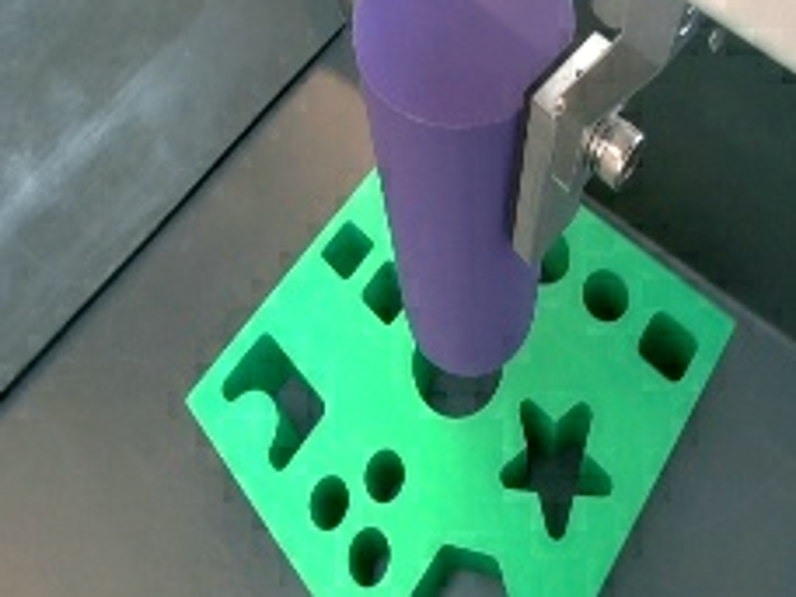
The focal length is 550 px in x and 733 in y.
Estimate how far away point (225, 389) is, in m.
0.33
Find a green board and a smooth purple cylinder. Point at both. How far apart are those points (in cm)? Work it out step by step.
Green board: at (378, 497), depth ≈ 31.6 cm
Smooth purple cylinder: at (452, 36), depth ≈ 12.1 cm
Gap in the image plane ≈ 14.8 cm
Depth gap = 31.6 - 12.1 = 19.5 cm
Distance = √(gap in the image plane² + depth gap²) = √(14.8² + 19.5²) = 24.5 cm
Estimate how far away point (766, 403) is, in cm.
33.2
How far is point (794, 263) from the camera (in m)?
0.32
